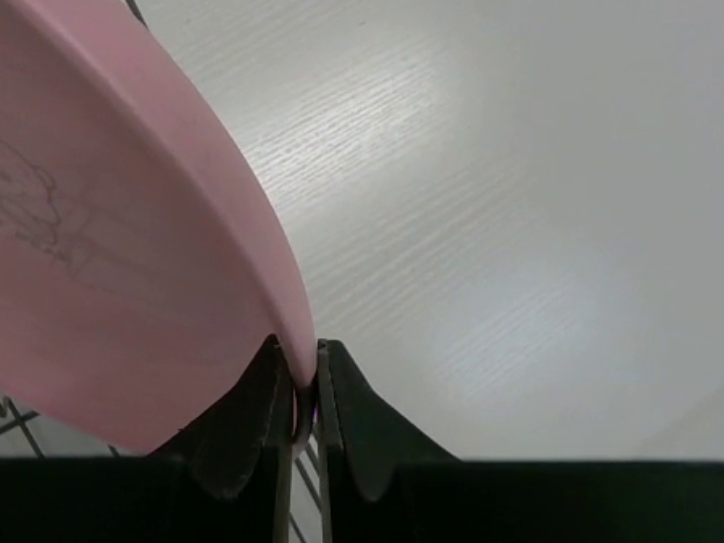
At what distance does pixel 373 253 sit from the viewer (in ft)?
1.132

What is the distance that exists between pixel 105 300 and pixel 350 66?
0.681 feet

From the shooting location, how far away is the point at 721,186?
0.404m

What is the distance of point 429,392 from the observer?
14.15 inches

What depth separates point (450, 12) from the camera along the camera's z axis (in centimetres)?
34.8

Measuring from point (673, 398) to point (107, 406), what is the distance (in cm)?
34.2

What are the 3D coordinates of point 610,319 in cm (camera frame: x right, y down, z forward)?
(14.6, 2.9, 38.9)

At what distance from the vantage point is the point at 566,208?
1.233 ft

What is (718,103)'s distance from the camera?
399 mm

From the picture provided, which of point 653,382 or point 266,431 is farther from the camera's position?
point 653,382

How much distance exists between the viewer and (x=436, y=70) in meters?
0.348

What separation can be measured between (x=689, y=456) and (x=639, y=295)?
0.359ft

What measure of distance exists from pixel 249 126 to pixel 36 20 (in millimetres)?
252

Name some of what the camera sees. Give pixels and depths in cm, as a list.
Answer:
- pink plate (26, 190): 15.9 cm

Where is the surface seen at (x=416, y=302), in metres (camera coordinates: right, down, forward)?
(0.029, 0.017, 0.354)

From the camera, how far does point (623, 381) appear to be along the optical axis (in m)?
0.394

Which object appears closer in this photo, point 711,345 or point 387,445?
point 387,445

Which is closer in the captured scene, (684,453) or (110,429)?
(110,429)
